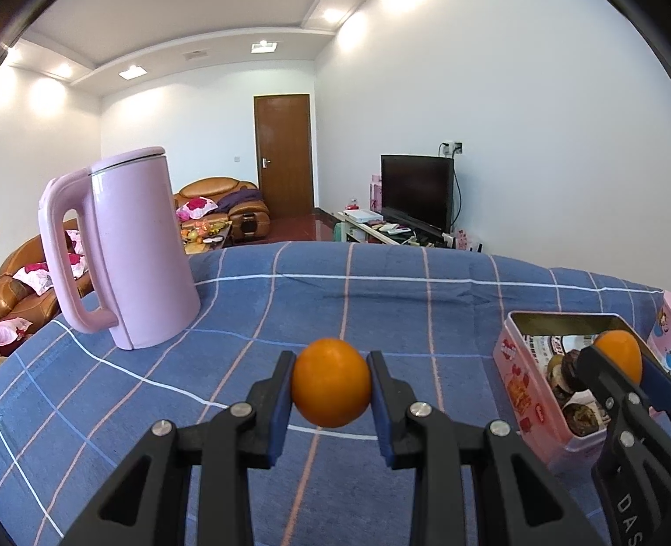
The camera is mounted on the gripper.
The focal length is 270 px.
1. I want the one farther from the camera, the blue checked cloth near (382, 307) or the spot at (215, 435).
blue checked cloth near (382, 307)
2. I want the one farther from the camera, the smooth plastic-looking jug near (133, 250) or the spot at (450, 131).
spot at (450, 131)
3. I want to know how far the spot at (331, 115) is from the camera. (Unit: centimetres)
316.7
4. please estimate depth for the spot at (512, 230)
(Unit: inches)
45.0
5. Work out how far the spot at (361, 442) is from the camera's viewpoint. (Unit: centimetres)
15.6
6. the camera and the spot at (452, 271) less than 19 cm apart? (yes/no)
No.
